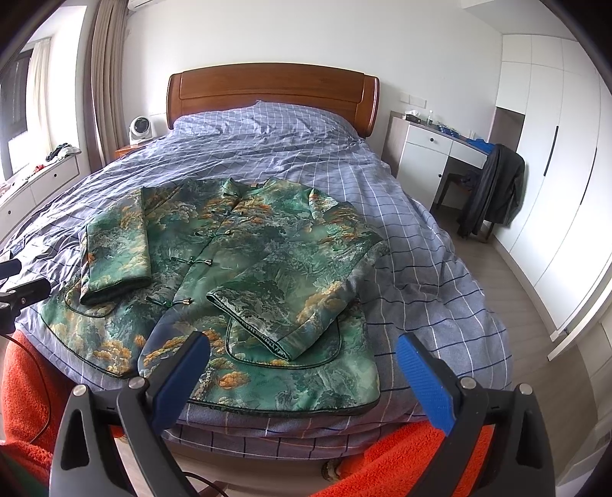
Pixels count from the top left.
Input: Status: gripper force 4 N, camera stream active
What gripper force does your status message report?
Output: 4 N
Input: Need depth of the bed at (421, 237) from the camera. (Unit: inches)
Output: 21.4 inches
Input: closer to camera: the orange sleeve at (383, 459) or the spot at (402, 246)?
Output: the orange sleeve at (383, 459)
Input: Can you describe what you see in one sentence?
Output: A green patterned jacket is spread out on a bed with checked bedding in a bedroom, with a desk, a chair holding dark clothing and tall wardrobes to the right.
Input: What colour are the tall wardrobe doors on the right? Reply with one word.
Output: White
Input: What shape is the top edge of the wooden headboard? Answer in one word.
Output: Curved
